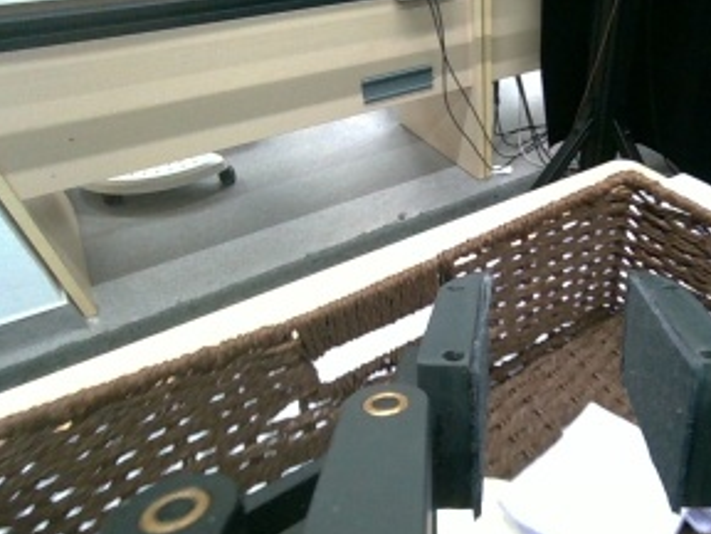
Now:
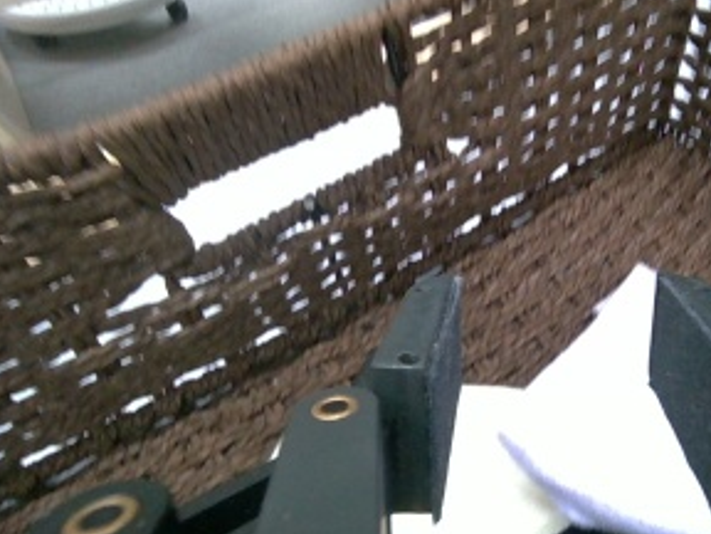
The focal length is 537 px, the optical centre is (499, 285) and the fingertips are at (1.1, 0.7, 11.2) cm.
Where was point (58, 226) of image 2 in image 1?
[260, 370]
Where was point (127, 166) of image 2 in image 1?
[303, 340]
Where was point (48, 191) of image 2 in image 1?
[264, 353]
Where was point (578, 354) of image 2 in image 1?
[554, 456]
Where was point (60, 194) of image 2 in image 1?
[269, 354]
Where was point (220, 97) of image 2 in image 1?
[354, 304]
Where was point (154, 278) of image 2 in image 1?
[295, 402]
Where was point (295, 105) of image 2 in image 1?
[389, 305]
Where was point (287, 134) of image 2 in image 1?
[382, 321]
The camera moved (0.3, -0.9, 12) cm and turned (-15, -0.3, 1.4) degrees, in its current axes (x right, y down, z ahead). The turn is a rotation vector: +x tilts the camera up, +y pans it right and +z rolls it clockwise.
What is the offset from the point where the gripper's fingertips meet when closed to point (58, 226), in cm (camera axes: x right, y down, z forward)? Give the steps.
Same point in image 1: (260, 370)
Lens distortion: small
Without the rotation = (260, 370) rotated by (15, 0.3, -1.4) degrees = (266, 234)
Disparity in x = 266 - 58 = 208 px
Pixels from centre = 266 - 499 = -233 px
Depth = (focal length · move right - pixels from centre · move ahead) / disparity = (537 · 0.3 - (-233) · 12) / 208 = (161.1 - (-2796)) / 208 = 2957.1 / 208 = 14.2 cm
Right of the camera = (x - centre x) · depth / focal length = (58 - 499) · 14.2 / 537 = -11.7 cm
Down from the camera = (y - centre y) · depth / focal length = (226 - 285) · 14.2 / 537 = -1.6 cm
From the fingertips = (right, down, depth) - fingertips = (-11.7, -1.6, 14.2) - (1.1, 0.7, 11.2) = (-12.8, -2.3, 3.0) cm
Is that point where the fingertips would close? no
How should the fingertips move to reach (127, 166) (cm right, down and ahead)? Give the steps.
Same point in image 1: (303, 340)
Lens distortion: small
Without the rotation = (303, 340) rotated by (15, 0.3, -1.4) degrees = (305, 203)
Disparity in x = 305 - 127 = 178 px
Pixels from centre = 305 - 499 = -194 px
Depth = (focal length · move right - pixels from centre · move ahead) / disparity = (537 · 0.3 - (-194) · 12) / 178 = (161.1 - (-2328)) / 178 = 2489.1 / 178 = 14.0 cm
Right of the camera = (x - centre x) · depth / focal length = (127 - 499) · 14.0 / 537 = -9.7 cm
Down from the camera = (y - centre y) · depth / focal length = (166 - 285) · 14.0 / 537 = -3.1 cm
From the fingertips = (right, down, depth) - fingertips = (-9.7, -3.1, 14.0) - (1.1, 0.7, 11.2) = (-10.8, -3.8, 2.8) cm
Is that point where the fingertips would close? no
